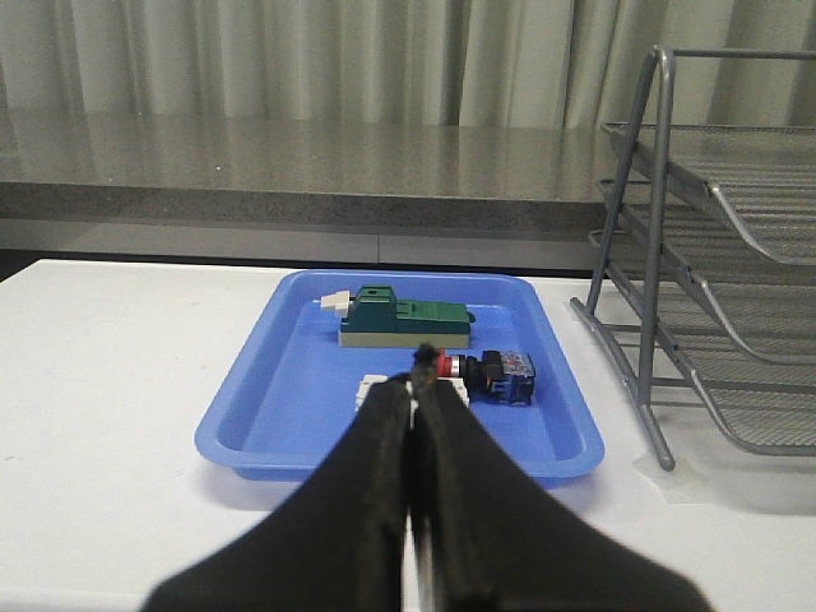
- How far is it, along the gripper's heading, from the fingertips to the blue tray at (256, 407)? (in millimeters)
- ~298 millimeters
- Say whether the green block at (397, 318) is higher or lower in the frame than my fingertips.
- higher
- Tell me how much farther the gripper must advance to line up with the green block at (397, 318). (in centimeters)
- ~40.1 centimeters
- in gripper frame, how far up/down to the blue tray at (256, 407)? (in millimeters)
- down: 173 millimeters
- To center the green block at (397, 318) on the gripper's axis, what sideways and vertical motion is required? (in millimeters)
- left: 4 millimeters; down: 149 millimeters
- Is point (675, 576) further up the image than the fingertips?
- no
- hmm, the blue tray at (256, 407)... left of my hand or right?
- left
